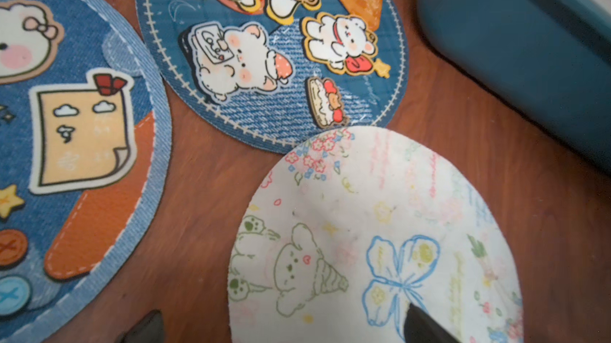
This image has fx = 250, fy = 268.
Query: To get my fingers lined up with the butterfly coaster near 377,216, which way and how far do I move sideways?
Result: 2.0 in right.
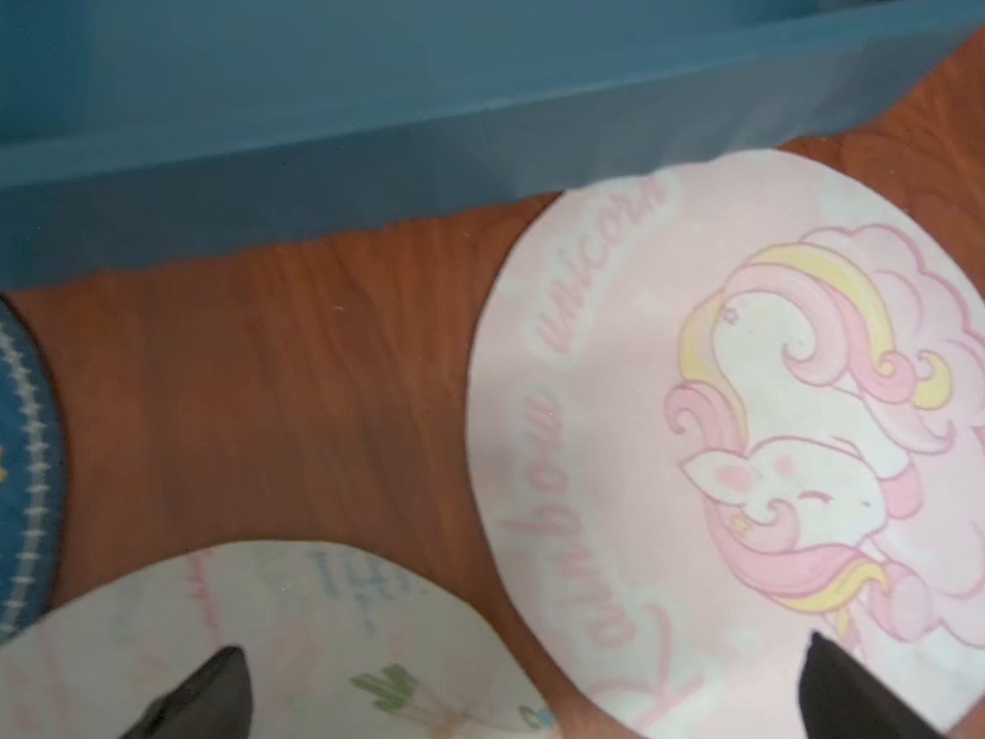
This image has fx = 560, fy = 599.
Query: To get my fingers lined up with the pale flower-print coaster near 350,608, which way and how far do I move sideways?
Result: 1.9 in left.
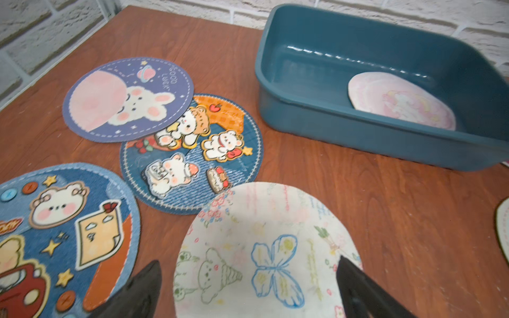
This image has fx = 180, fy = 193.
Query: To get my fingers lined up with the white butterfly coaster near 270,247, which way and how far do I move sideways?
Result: 0.8 in right.
